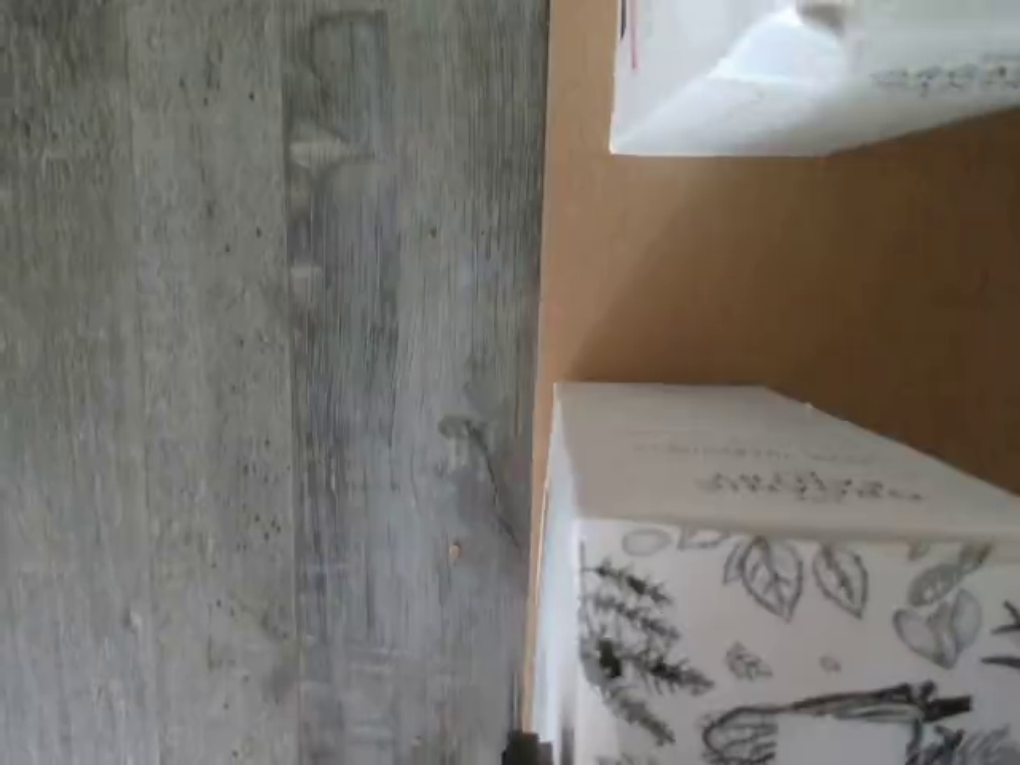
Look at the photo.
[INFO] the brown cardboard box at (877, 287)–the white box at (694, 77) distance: 6.2 inches
